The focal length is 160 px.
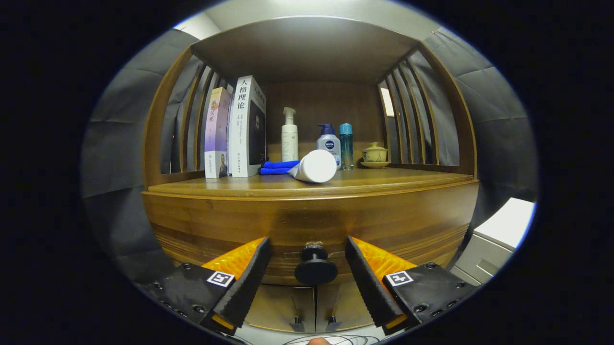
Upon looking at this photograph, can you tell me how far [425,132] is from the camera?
295 millimetres

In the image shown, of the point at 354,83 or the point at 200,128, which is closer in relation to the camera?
the point at 200,128

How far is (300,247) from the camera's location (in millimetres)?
144

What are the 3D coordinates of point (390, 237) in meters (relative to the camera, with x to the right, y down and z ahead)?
(0.087, 0.075, 0.147)

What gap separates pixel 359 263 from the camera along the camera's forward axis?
0.099 metres

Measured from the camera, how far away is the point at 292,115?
391 millimetres

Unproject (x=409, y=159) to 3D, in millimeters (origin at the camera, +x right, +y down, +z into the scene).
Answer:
(272, -61, 373)

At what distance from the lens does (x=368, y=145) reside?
1.625ft

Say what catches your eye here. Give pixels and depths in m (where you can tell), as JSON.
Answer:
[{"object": "brown cabinet", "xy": [307, 225], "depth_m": 0.142}, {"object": "white tube", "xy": [314, 166], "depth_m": 0.161}, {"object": "small lidded cup", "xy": [374, 154], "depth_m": 0.409}, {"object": "pump bottle", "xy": [289, 136], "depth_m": 0.381}, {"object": "folded blue cloth", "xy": [278, 165], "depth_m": 0.329}, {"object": "countertop", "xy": [383, 179]}]

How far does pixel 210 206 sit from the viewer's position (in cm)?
13.8

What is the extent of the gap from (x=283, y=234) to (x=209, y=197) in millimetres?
88

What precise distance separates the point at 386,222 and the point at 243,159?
0.269 metres

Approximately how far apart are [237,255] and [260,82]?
58.9cm

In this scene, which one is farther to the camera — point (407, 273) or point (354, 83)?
point (354, 83)

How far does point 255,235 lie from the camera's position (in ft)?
0.467

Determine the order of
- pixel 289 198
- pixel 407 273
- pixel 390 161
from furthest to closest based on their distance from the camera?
pixel 390 161
pixel 289 198
pixel 407 273

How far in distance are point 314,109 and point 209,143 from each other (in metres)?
0.357

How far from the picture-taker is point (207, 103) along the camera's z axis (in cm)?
28.9
